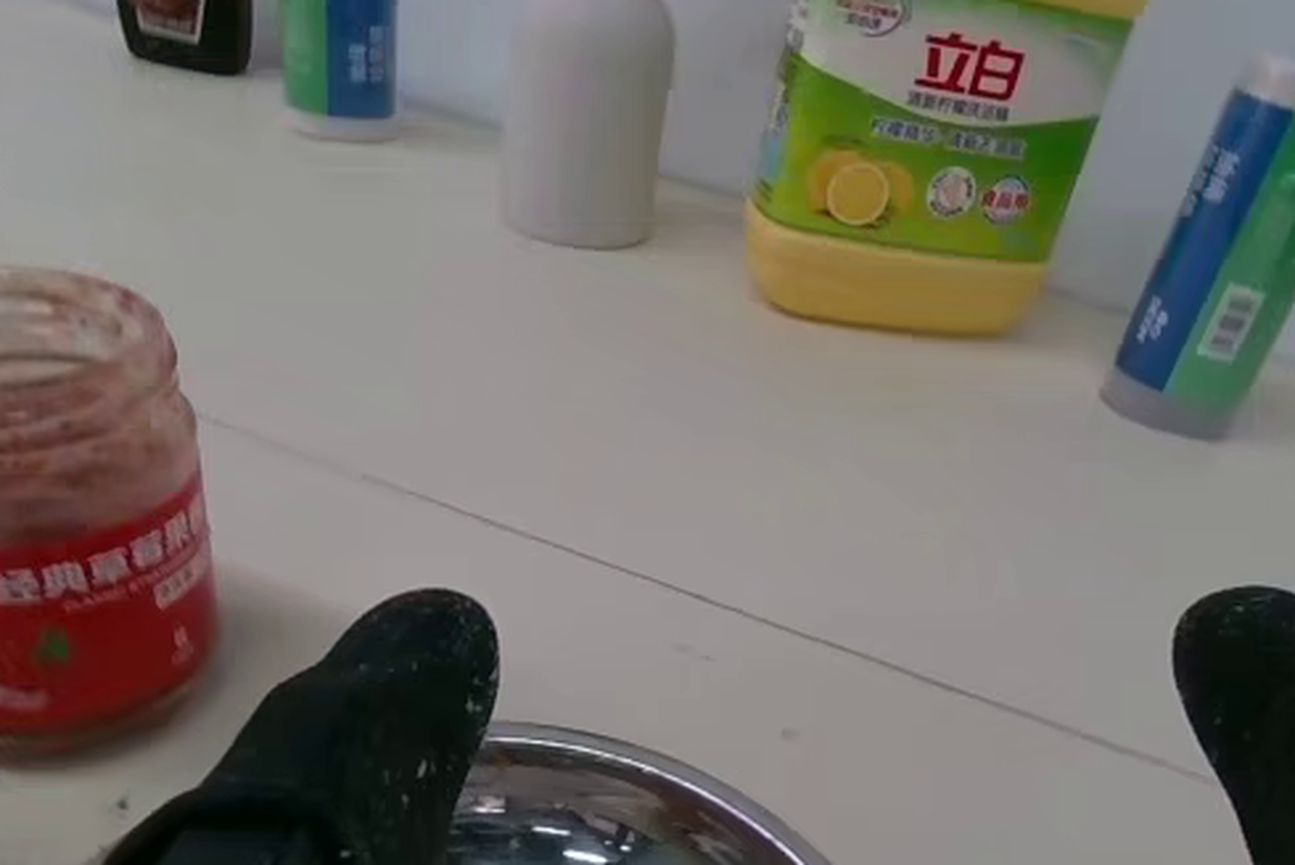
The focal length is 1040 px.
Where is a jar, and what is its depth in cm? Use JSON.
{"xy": [59, 609], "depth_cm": 19.3}
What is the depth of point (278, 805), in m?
0.066
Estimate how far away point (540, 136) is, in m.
0.482
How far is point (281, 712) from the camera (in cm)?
7.8
